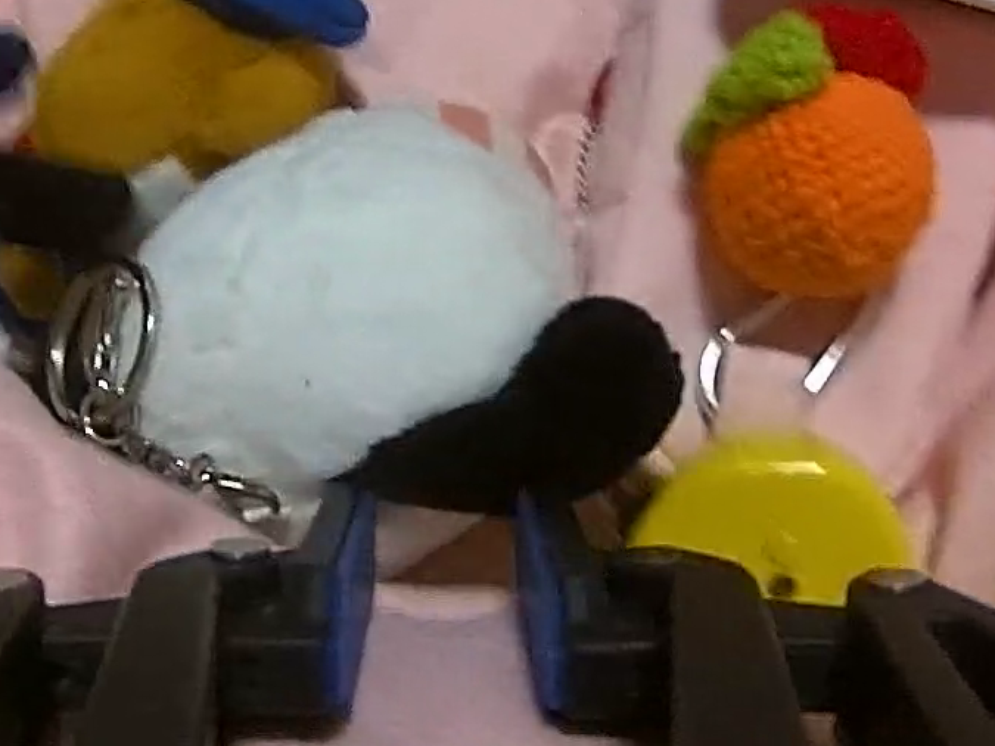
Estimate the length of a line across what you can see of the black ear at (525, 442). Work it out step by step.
Actual size ≈ 4.4 cm
Edge pixels: (435, 508), (666, 339)
Size in the image = √((666 − 435)² + (508 − 339)²) = 286 px
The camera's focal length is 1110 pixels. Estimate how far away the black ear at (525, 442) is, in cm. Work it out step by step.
Distance = focal length × actual size ÷ size in the image = 1110 × 4.4 ÷ 286 = 17.1 cm
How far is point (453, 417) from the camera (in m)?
0.165
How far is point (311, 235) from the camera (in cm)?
17.3
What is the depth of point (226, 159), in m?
0.210
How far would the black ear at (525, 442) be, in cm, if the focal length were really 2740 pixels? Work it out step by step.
Distance = focal length × actual size ÷ size in the image = 2740 × 4.4 ÷ 286 = 42.2 cm
